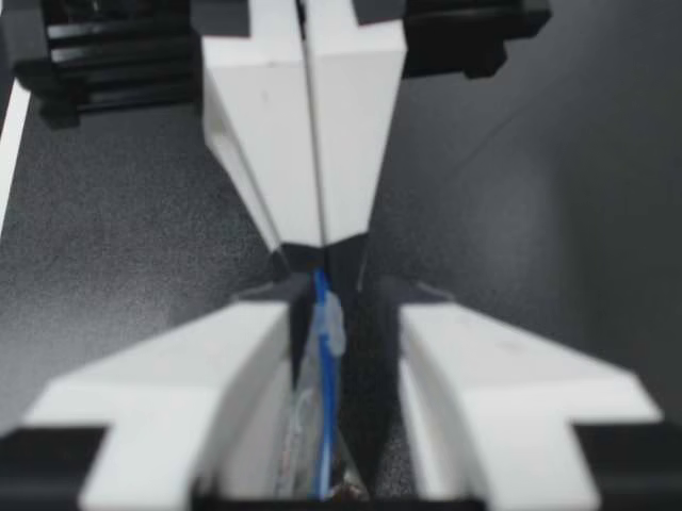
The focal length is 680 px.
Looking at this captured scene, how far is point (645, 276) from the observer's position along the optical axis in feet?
1.232

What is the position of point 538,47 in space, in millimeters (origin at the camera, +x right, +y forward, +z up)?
(132, 447, 144)

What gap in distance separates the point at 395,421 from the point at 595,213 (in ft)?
0.562

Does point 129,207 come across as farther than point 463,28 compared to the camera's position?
Yes

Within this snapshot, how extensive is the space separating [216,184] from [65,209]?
84mm

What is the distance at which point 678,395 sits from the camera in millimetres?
346

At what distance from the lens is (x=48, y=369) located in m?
0.334

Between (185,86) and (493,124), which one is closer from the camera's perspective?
(185,86)

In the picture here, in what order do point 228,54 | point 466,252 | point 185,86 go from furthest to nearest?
point 466,252 > point 185,86 > point 228,54

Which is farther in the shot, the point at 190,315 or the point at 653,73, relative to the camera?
the point at 653,73

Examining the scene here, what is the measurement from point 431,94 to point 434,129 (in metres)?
0.027

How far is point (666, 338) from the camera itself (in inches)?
14.16

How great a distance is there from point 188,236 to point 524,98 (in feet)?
0.742

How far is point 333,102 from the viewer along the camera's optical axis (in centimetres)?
17.4

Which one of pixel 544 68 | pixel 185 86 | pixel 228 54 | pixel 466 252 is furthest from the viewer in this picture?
pixel 544 68

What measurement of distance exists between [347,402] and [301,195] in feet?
0.596

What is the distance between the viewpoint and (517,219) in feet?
1.274

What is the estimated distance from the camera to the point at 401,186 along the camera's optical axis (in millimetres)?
394

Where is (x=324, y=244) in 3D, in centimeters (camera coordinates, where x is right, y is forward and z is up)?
(-0.4, 18.5, 0.6)

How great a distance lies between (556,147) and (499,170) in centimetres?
4.1

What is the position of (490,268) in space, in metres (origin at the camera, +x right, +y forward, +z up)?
(0.084, 0.373, -0.002)

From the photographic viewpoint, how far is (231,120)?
0.551 feet

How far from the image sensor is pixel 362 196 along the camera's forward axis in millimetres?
183
